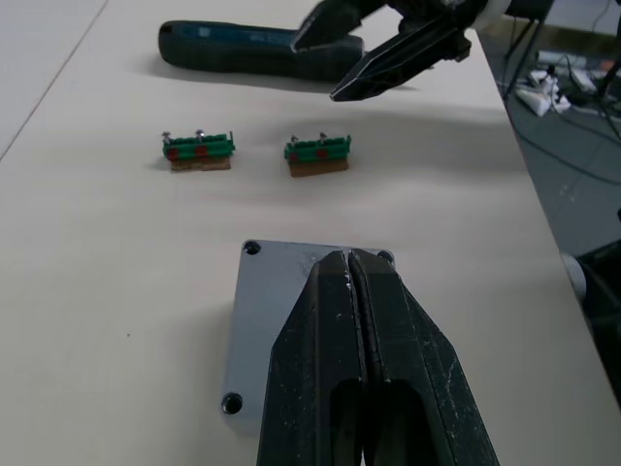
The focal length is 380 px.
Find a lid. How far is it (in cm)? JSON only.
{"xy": [282, 292], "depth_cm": 16.0}
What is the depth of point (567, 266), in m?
0.250
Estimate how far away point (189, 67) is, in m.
0.326
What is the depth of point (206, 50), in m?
0.313
